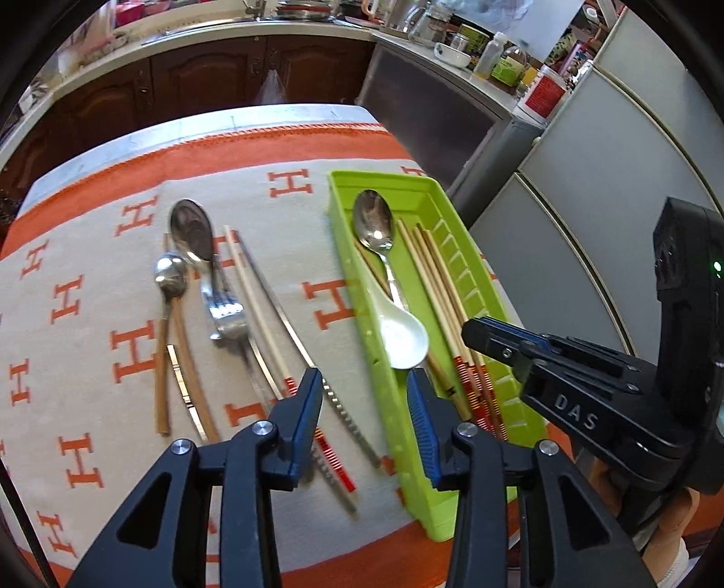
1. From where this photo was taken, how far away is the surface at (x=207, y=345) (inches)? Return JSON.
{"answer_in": 7.1}
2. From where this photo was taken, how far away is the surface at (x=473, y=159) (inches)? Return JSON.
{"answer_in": 21.8}
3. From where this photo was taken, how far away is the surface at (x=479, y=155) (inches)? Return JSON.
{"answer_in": 21.2}
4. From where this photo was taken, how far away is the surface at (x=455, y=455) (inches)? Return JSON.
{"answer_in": 2.8}
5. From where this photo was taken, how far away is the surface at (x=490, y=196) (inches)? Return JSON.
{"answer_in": 25.1}
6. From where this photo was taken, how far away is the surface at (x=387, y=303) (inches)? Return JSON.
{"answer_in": 8.5}
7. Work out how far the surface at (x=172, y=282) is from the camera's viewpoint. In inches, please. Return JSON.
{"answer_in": 7.2}
